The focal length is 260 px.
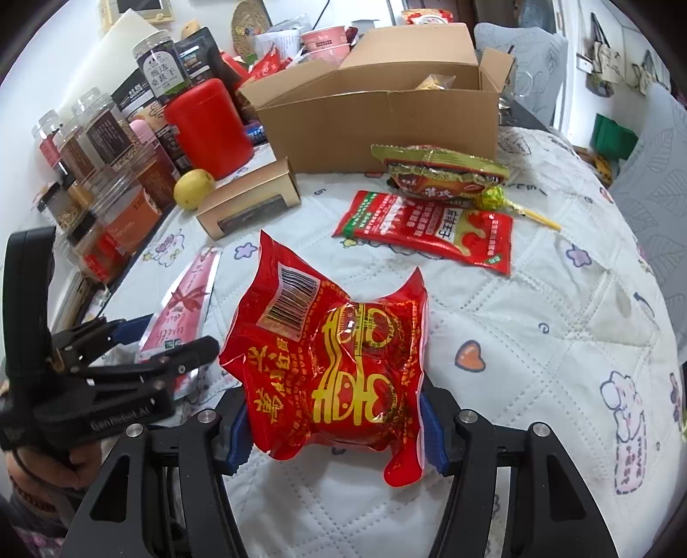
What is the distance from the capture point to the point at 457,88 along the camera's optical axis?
28.4 centimetres

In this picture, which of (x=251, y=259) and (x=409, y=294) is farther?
(x=251, y=259)

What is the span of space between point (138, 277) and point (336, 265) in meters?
0.255

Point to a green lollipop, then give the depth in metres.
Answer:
(493, 199), 0.163 metres

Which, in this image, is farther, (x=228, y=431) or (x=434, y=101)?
(x=434, y=101)

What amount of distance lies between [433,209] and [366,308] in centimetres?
12.1

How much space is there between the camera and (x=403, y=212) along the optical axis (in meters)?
0.188

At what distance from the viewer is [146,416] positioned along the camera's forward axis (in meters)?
0.095

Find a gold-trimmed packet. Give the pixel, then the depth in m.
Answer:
[437, 171], 0.143 m

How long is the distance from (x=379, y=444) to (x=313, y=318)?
0.193 feet

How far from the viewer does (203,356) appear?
0.154 m

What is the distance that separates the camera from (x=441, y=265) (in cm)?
16.2

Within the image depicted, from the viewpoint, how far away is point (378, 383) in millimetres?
89

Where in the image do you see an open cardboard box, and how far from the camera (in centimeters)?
[378, 115], 18.3 centimeters

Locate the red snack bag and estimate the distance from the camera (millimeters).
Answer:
(332, 368), 94 millimeters

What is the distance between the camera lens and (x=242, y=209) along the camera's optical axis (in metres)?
0.229

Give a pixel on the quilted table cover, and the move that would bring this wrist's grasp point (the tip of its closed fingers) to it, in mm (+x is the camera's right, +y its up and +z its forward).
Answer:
[558,343], offset (125, 8, -19)

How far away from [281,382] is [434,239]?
13.3 centimetres

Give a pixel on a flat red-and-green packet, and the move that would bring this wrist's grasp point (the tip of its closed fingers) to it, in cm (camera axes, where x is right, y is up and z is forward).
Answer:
(424, 225), offset (6.0, 8.4, 4.7)

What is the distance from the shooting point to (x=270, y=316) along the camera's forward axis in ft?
0.320

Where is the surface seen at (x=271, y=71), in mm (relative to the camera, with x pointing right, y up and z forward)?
(-137, 460, 393)

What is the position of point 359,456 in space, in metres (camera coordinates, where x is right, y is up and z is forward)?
(0.010, -0.080, 0.111)

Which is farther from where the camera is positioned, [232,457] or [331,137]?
[331,137]
